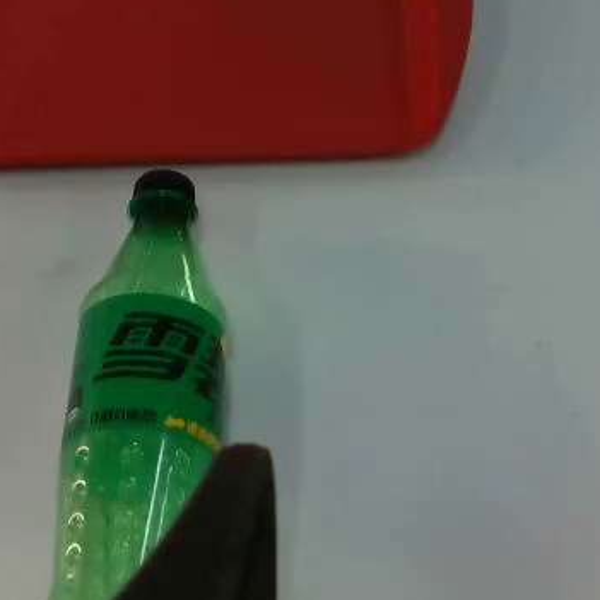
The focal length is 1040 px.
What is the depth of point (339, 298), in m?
0.477
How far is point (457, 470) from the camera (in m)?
0.418
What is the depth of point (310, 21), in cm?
60.6
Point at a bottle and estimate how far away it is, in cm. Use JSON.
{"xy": [144, 409], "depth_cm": 37.7}
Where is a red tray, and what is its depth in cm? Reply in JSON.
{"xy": [197, 12], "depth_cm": 61.5}
